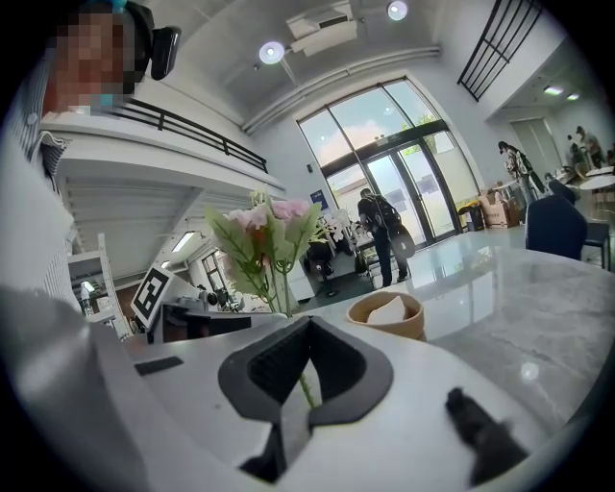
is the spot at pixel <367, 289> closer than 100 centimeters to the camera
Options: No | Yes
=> No
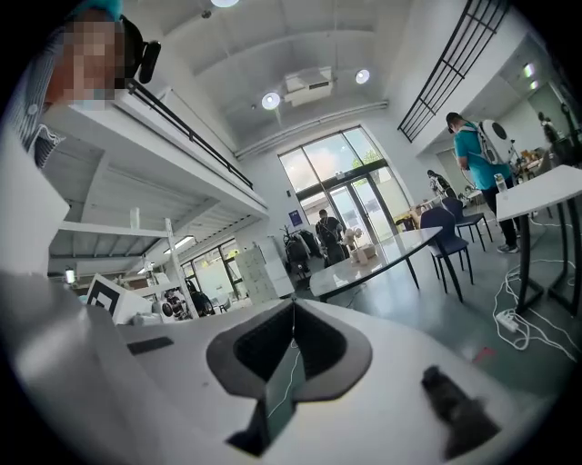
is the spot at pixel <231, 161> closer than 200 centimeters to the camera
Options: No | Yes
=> No
